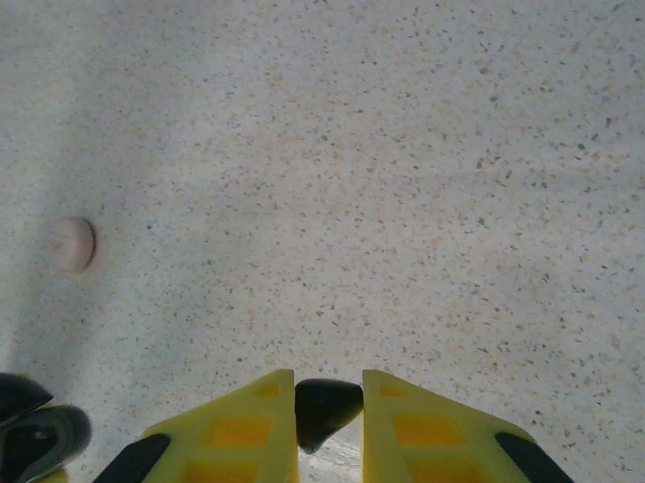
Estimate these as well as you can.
- Looking at the picture, is the black earbud at pixel (320, 411) down or up from the pale pink earbud at pixel (74, 244)? Just say which.
= down
- Seen in the photo, is the pale pink earbud at pixel (74, 244) positioned left or right of the black earbud at pixel (320, 411)?
= left
- Is the pale pink earbud at pixel (74, 244) too wide for gripper fingers that max out at 9 cm? Yes or no?
= No
